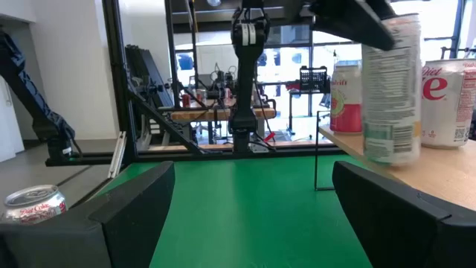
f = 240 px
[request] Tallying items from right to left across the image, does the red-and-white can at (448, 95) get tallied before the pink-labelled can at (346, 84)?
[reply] yes
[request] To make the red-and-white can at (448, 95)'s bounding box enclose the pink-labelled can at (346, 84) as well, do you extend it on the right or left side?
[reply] left
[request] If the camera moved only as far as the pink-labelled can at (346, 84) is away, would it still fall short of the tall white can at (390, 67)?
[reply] no
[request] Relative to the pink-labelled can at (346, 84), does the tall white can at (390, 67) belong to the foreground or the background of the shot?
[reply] the foreground
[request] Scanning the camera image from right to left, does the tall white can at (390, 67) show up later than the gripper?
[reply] no
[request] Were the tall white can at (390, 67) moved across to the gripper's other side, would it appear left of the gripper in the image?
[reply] yes
